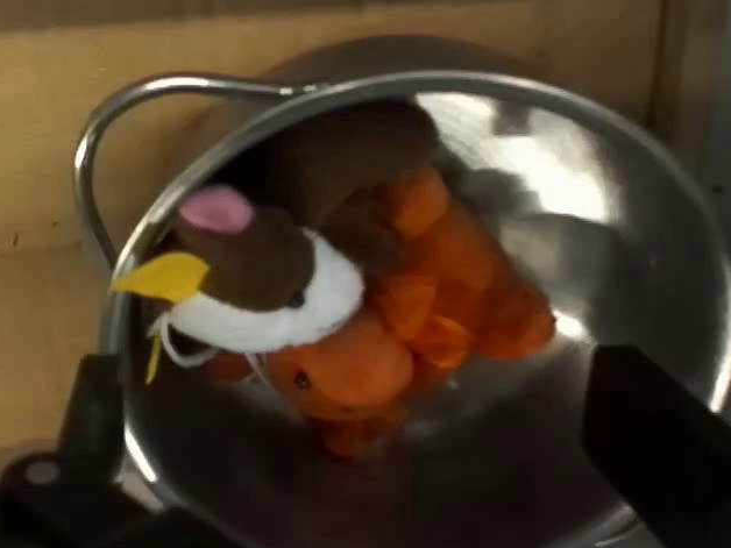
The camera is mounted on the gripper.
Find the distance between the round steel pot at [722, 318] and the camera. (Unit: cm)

About 17.5 centimeters

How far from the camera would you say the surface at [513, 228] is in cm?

About 20.0 centimeters

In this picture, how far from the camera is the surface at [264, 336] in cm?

About 16.4 centimeters

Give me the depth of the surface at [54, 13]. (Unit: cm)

About 18.4 centimeters

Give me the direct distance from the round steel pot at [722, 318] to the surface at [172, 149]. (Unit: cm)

About 12.0 centimeters

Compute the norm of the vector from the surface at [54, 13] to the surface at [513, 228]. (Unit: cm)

About 11.4 centimeters

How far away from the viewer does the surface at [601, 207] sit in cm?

About 19.1 centimeters

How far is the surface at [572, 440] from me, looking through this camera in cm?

About 20.0 centimeters

